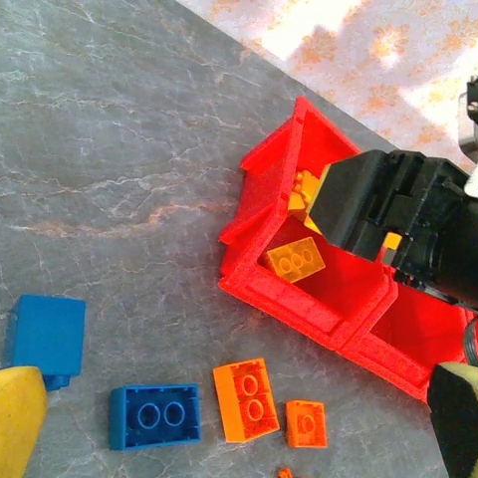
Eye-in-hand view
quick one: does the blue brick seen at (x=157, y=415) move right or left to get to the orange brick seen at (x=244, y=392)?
Right
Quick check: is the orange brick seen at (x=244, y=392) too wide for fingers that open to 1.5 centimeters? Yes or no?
Yes
